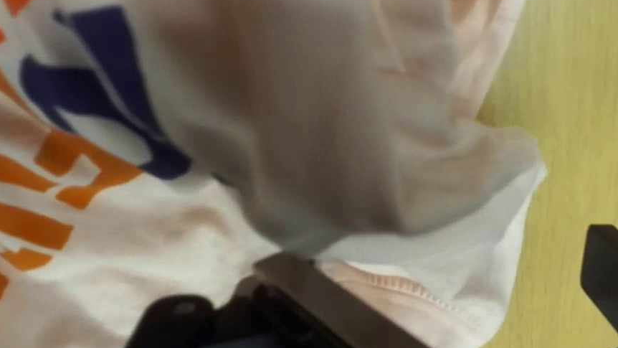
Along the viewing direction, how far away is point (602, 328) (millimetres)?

Approximately 300 mm.

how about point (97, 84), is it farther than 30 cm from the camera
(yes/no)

No

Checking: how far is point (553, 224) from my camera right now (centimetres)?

Approximately 22.8 cm.

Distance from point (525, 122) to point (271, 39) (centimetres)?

About 12.5 cm apart.

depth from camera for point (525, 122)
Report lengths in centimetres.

The camera is 18.8 cm from point (525, 122).

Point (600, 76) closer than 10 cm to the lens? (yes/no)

No

